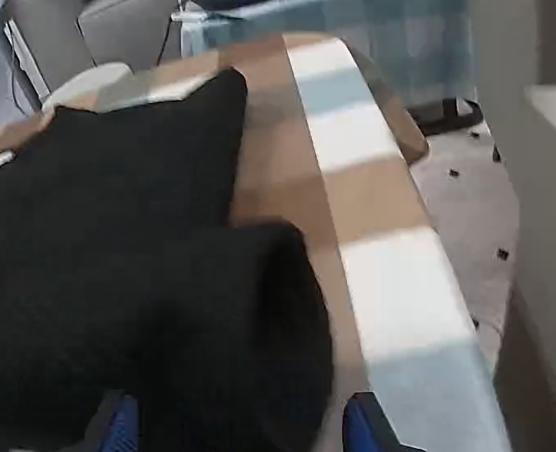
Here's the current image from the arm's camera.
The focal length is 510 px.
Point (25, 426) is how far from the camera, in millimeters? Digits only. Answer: 170
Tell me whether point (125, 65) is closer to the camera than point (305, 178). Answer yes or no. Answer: no
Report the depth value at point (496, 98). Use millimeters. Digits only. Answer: 785
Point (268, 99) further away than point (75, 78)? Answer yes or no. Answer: no
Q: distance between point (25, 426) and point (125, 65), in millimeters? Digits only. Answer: 1521
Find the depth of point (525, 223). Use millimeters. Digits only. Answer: 253
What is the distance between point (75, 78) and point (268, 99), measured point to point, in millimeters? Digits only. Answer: 1460
